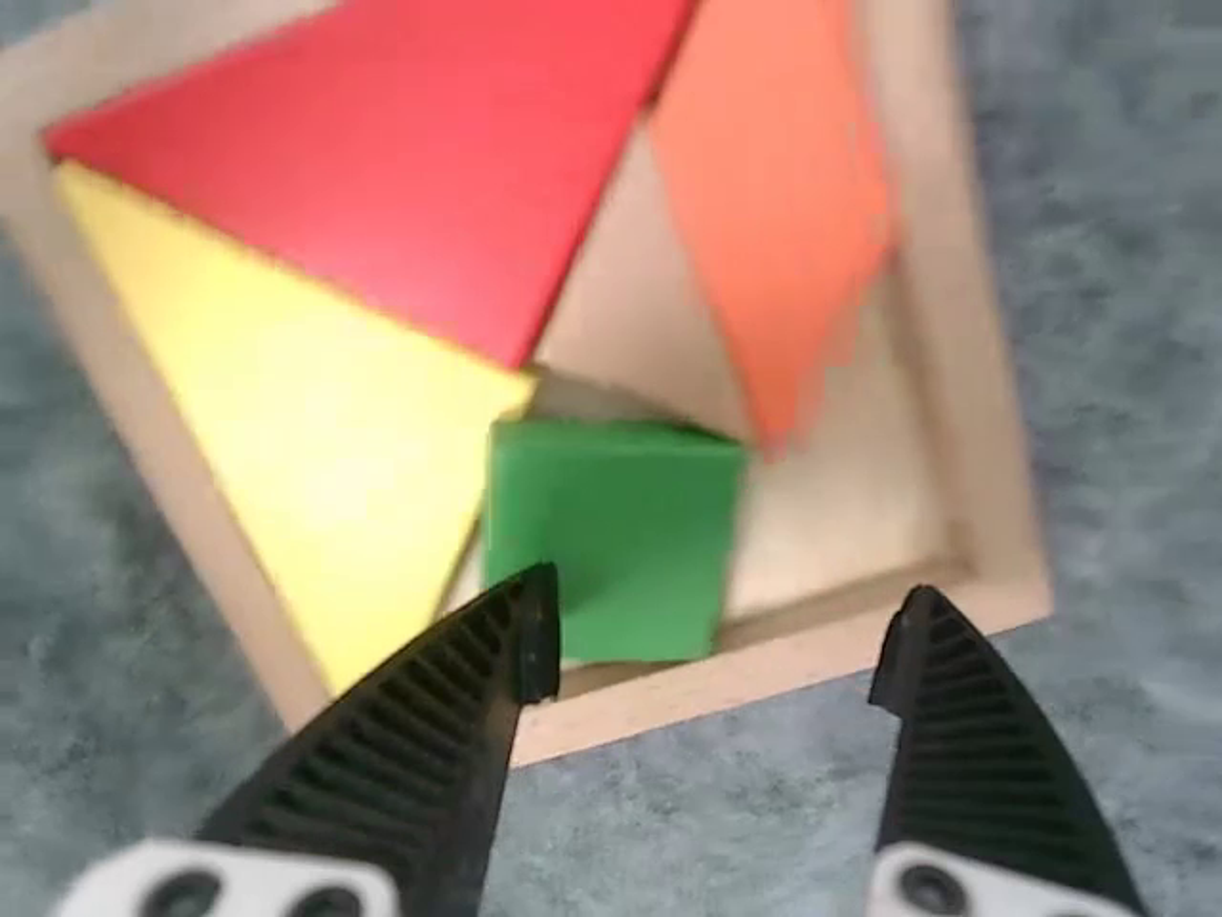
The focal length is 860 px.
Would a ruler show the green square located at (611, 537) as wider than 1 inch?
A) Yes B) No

A

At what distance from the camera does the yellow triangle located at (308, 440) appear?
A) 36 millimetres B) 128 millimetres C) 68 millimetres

B

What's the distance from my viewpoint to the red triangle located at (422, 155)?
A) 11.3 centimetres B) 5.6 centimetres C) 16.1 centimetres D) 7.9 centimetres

A

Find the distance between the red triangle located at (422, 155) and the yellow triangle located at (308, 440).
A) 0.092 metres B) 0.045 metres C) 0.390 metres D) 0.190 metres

B

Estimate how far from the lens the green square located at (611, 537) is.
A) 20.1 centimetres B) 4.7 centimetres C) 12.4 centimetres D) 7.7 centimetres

C

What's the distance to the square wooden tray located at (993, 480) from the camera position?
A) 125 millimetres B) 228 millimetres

A

